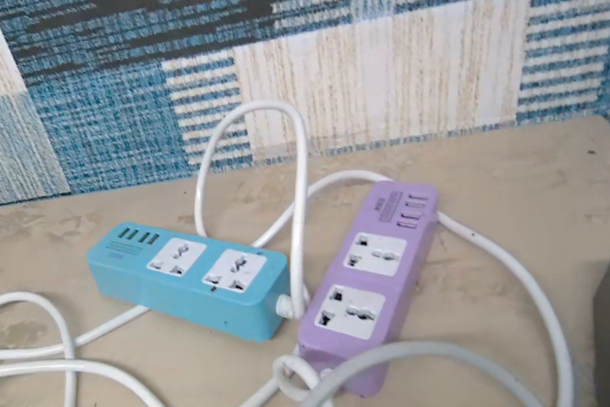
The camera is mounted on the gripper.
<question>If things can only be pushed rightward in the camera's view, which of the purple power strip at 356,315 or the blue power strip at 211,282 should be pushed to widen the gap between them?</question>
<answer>The purple power strip.</answer>
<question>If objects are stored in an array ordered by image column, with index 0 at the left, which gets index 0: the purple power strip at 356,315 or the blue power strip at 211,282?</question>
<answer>The blue power strip.</answer>
